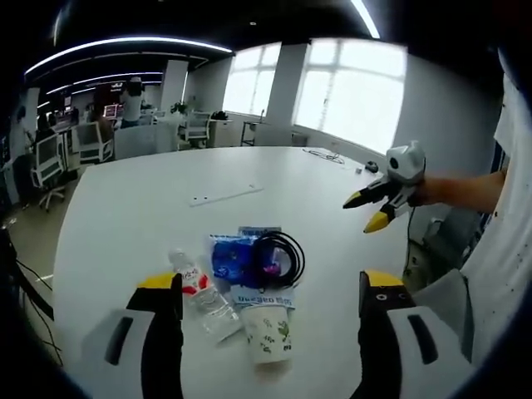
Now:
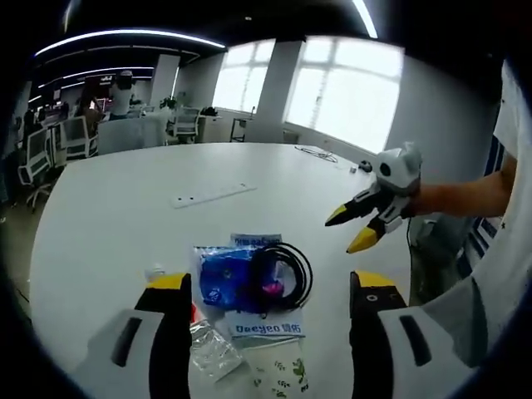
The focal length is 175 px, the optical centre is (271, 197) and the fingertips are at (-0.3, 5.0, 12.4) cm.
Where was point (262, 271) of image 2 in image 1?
[262, 255]
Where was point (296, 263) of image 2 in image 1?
[291, 250]
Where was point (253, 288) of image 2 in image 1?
[255, 268]
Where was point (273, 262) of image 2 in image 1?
[271, 248]
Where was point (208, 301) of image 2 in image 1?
[217, 274]
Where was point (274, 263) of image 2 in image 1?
[272, 249]
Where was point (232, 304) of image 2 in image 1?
[236, 279]
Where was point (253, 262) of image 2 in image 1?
[255, 247]
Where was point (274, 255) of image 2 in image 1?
[272, 242]
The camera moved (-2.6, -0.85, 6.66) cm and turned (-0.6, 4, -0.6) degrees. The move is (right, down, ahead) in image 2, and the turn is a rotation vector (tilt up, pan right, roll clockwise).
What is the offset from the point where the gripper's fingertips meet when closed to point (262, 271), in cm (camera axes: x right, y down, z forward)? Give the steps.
Same point in image 1: (262, 255)
Lens distortion: too large to triangulate
Depth by eye: about 24.5 cm
Right of the camera: about -1.3 cm
Down from the camera: about 11.0 cm
From the fingertips = (right, down, depth) - fingertips = (-1.3, 11.0, 24.5) - (-0.3, 5.0, 12.4) = (-1.0, 6.0, 12.1) cm
Would the fingertips close on that exact spot? no
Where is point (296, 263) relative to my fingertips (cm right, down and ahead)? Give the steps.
Same point in image 1: (291, 250)
Lens distortion: small
Corrected for the turn = (291, 250) rotated by (0.6, -4, 0.6) degrees = (278, 248)
Parallax in x = 278 - 296 = -18 px
Pixels from centre = 278 - 271 = 7 px
Depth = (focal length * move right - pixels from centre * move ahead) / parallax = (175 * (-2.6) - 7 * 6.66) / (-18) = (-455 - 46.62) / (-18) = -501.62 / (-18) = 27.9 cm
Right of the camera: about 4.3 cm
Down from the camera: about 11.1 cm
From the fingertips = (right, down, depth) - fingertips = (4.3, 11.1, 27.9) - (-0.3, 5.0, 12.4) = (4.6, 6.1, 15.5) cm
Would the fingertips close on that exact spot? no
